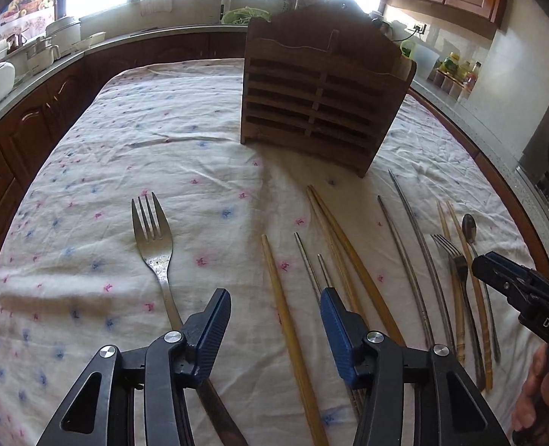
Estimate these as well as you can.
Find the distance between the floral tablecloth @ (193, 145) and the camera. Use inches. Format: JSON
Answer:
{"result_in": 9.1}
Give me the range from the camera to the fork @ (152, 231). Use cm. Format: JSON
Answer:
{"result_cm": 15.8}
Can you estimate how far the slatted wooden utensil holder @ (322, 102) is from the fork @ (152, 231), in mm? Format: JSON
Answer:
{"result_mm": 183}
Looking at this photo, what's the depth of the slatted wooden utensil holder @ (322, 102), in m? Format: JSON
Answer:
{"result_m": 0.193}
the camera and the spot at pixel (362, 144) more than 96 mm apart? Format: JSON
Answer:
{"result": true}
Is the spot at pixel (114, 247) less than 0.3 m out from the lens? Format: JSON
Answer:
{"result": true}
